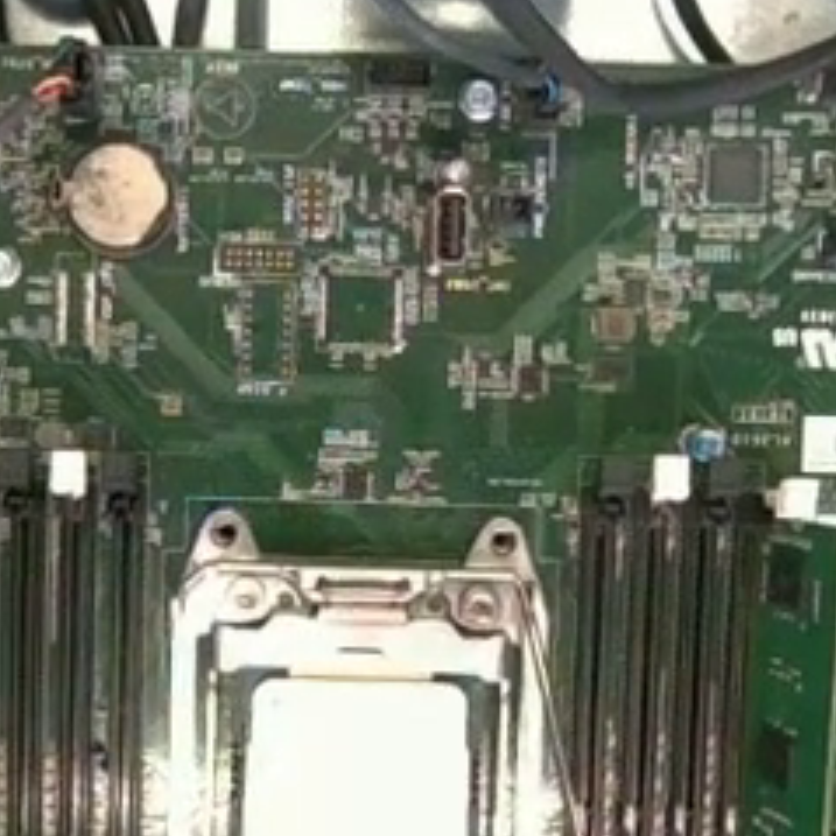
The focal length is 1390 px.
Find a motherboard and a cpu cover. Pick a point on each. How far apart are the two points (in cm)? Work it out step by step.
Motherboard: pixel (334, 302), depth ~ 27.9 cm
Cpu cover: pixel (201, 753), depth ~ 28.2 cm
Offset across the image ~ 9.5 cm
Depth offset = 28.2 - 27.9 = 0.3 cm
Distance = sqrt(offset across the image**2 + depth offset**2) = sqrt(9.5**2 + 0.3**2) = 9.5 cm
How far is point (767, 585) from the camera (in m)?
0.269
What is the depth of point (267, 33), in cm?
29.0
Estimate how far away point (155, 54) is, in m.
0.277
